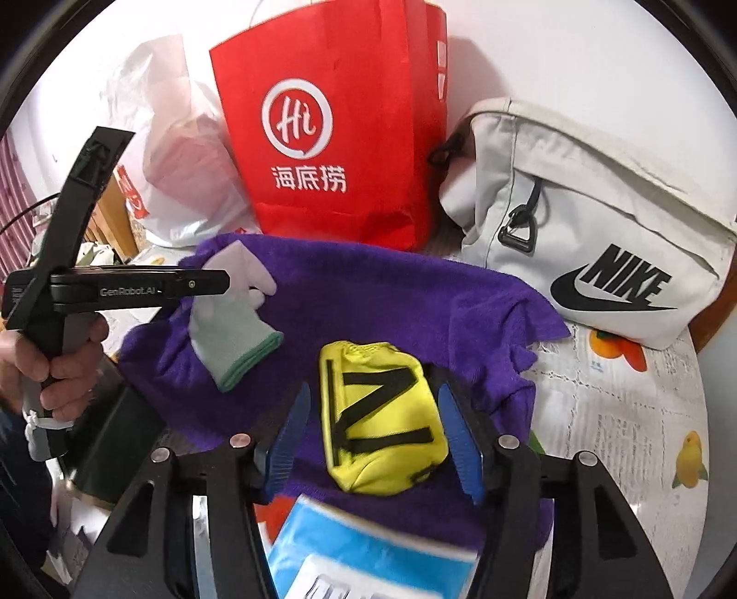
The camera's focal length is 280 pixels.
### Report the depth value at the yellow pouch near (383,415). A rough figure will do.
Approx. 0.17 m.

### Identify whichever of the blue packet near (359,553) and the white Nike bag near (599,249) lies farther from the camera.
The white Nike bag.

### From where the camera is, is the point at (505,406) the more distant one compared to the glove near (235,332)?
No.

